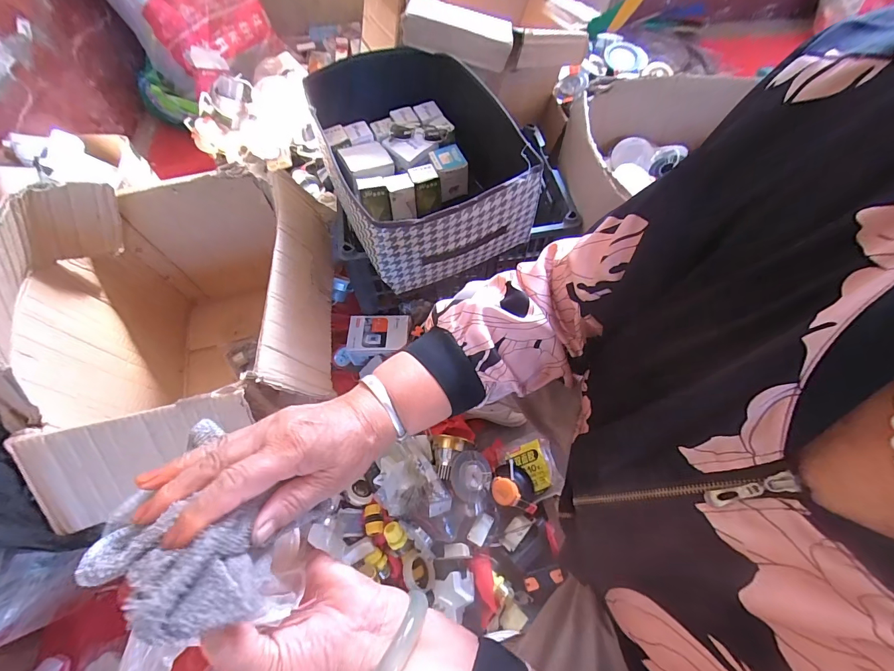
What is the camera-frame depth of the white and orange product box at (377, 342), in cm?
89.8
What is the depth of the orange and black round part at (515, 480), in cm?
73.5
